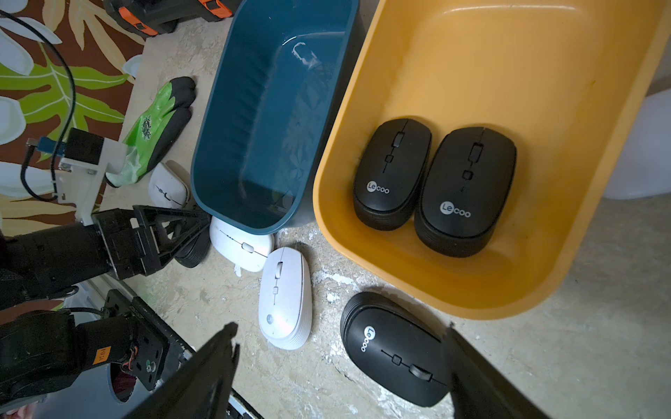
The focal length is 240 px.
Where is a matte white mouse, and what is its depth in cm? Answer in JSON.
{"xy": [285, 294], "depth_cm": 24.0}
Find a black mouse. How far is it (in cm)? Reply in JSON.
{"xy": [388, 179], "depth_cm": 20.2}
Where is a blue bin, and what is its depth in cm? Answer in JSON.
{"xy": [294, 42], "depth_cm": 30.6}
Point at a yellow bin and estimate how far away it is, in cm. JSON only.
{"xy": [541, 70], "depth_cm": 18.4}
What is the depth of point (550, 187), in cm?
16.7
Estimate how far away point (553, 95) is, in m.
0.179
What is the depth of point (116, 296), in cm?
42.2
